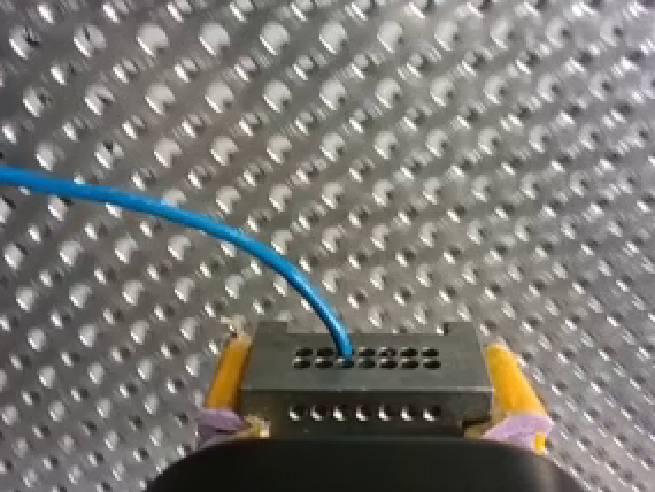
Q: Of the spot at (272, 288) and the connector at (368, 389), which sits deeper in the scene?
A: The spot at (272, 288).
Q: Need to know the nearer one: the spot at (1, 74) or the spot at (640, 316).
A: The spot at (1, 74).
Q: I'd like the distance from the camera to the spot at (623, 148).
A: 26.5 cm.
Q: Estimate the camera's range to the spot at (433, 258).
A: 28.3 cm.
Q: How far is the spot at (412, 132) from me, looking through this camera?
A: 25.5 cm.
Q: i need the depth for the spot at (343, 145)
A: 25.5 cm.
